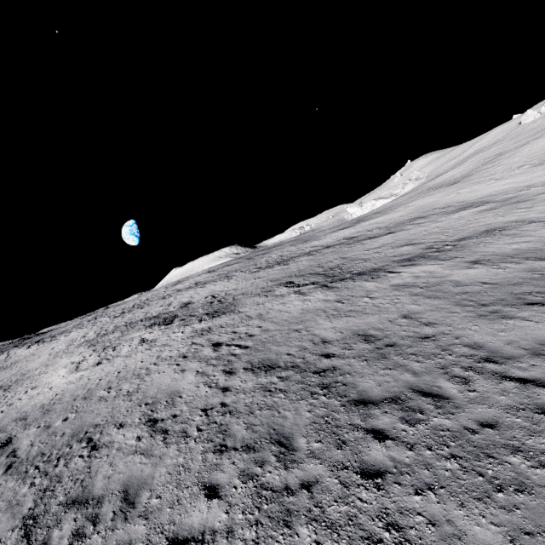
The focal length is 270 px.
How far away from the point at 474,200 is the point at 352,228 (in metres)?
18.6

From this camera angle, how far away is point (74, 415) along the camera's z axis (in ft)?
41.3

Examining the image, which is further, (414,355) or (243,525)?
(414,355)

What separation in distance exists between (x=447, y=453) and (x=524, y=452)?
1303mm

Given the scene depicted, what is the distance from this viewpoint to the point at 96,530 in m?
6.30

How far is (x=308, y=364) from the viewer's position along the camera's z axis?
10352 mm

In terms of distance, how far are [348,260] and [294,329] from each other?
13736 mm

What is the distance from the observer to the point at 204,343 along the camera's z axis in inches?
632

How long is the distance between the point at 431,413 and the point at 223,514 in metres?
5.26

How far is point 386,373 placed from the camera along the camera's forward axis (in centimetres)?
858

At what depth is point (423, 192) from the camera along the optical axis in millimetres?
53750

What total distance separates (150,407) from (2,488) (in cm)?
479

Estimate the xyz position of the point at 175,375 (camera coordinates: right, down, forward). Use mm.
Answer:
(-4605, 4930, 12984)

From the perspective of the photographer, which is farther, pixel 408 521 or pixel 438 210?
pixel 438 210

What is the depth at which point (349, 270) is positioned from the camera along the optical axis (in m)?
22.0

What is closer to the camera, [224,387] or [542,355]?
[542,355]

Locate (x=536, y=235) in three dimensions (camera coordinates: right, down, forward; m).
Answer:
(16.33, -2.29, 16.83)

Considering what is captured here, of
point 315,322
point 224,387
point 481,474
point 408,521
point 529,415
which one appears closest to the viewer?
point 408,521

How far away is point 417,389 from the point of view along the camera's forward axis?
297 inches

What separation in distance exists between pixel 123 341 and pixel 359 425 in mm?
23475

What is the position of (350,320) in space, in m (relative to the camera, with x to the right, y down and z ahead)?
(3.72, 2.30, 13.01)

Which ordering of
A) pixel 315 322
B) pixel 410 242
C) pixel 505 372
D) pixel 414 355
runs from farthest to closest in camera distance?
pixel 410 242 → pixel 315 322 → pixel 414 355 → pixel 505 372

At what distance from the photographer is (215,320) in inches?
794
